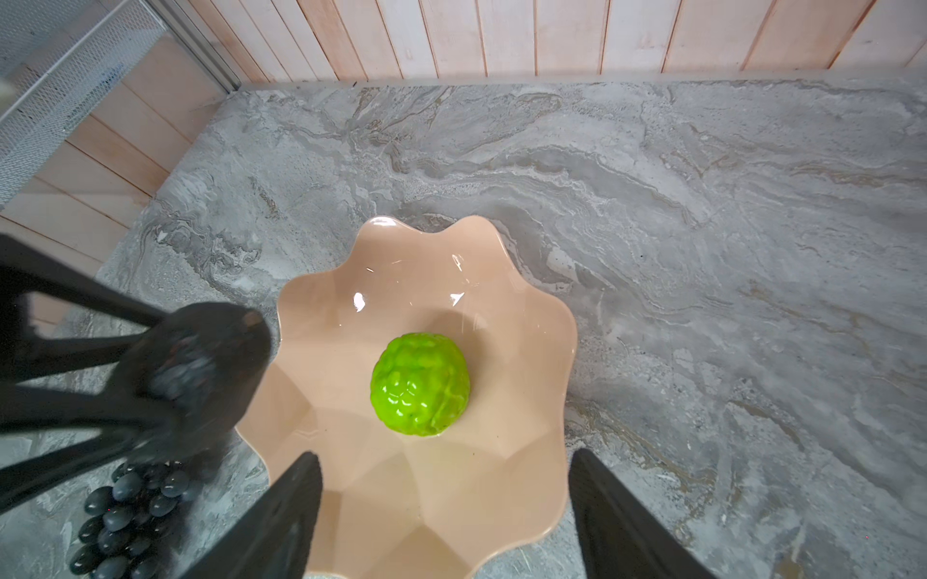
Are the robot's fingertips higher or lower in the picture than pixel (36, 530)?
higher
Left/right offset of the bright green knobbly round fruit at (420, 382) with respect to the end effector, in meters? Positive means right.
-0.011
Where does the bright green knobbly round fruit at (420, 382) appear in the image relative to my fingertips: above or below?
above
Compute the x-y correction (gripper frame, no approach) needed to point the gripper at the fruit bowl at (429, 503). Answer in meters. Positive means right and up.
-0.006, -0.137
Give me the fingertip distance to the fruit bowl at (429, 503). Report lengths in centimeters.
15.5
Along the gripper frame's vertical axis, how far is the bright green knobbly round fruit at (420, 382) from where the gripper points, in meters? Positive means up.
-0.058
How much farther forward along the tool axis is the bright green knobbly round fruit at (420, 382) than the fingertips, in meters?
0.097
